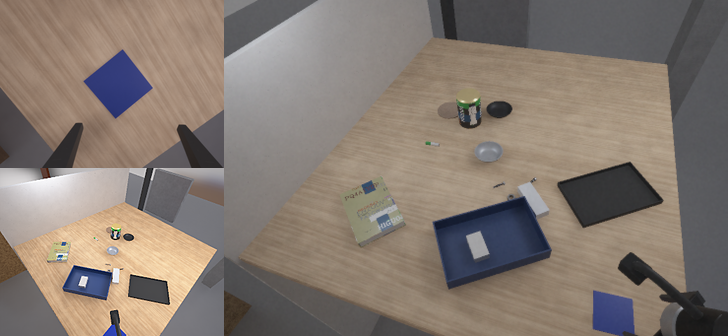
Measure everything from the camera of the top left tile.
The distance from the camera to the tile near column 118, row 84 is 18.6 cm.
From the lens, point column 97, row 126 is about 19.4 cm away.
The real-world distance between the tile near column 118, row 84 and point column 47, row 16 is approximately 14.0 cm.
Along the camera's viewing axis, point column 184, row 66 is 18.6 cm out.
Measured from the camera, point column 122, row 99 is 18.8 cm away.
From the lens, point column 178, row 45 is about 18.3 cm away.
